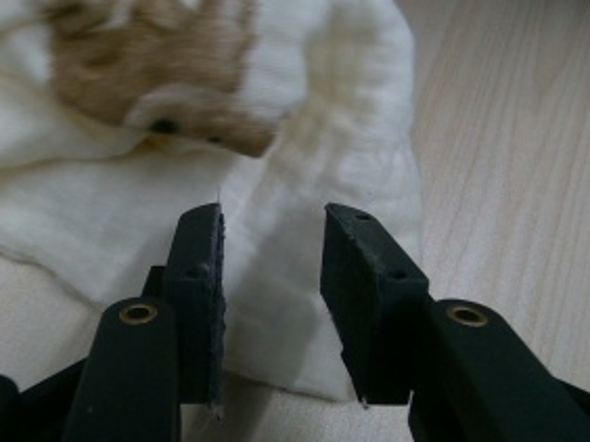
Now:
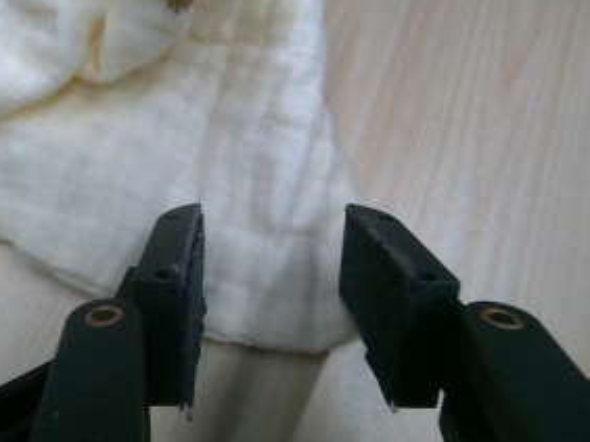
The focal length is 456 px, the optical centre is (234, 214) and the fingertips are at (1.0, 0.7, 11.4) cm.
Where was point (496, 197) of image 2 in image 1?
[524, 207]
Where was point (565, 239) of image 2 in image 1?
[588, 247]
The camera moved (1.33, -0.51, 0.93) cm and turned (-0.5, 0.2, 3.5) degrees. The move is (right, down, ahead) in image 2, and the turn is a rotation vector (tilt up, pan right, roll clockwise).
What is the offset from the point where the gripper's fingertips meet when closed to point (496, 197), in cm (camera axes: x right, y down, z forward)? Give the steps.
In image 1: (524, 207)
Lens distortion: small
Without the rotation = (524, 207) rotated by (0.5, -0.2, -3.5) degrees = (521, 185)
Disparity in x = 521 − 496 = 25 px
Pixels from centre = 521 − 234 = 287 px
Depth = (focal length × move right − pixels from centre × move ahead) ÷ disparity = (456 × 1.33 − 287 × 0.93) ÷ 25 = (606.48 − 266.91) ÷ 25 = 339.57 ÷ 25 = 13.6 cm
Right of the camera = (x − centre x) × depth ÷ focal length = (496 − 234) × 13.6 ÷ 456 = 7.8 cm
Down from the camera = (y − centre y) × depth ÷ focal length = (197 − 214) × 13.6 ÷ 456 = -0.5 cm
Offset = (right, down, depth) − fingertips = (7.8, -0.5, 13.6) − (1.0, 0.7, 11.4) = (6.8, -1.2, 2.2) cm
Is that point where the fingertips would close? no
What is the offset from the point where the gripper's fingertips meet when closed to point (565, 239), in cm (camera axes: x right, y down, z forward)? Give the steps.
In image 1: (588, 247)
Lens distortion: small
Without the rotation = (588, 247) rotated by (0.5, -0.2, -3.5) degrees = (587, 221)
Disparity in x = 587 − 565 = 22 px
Pixels from centre = 587 − 234 = 353 px
Depth = (focal length × move right − pixels from centre × move ahead) ÷ disparity = (456 × 1.33 − 353 × 0.93) ÷ 22 = (606.48 − 328.29) ÷ 22 = 278.19 ÷ 22 = 12.6 cm
Right of the camera ≈ 9.3 cm
Down from the camera ≈ 0.7 cm
Offset = (right, down, depth) − fingertips = (9.3, 0.7, 12.6) − (1.0, 0.7, 11.4) = (8.3, 0.0, 1.2) cm
Is that point where the fingertips would close? no
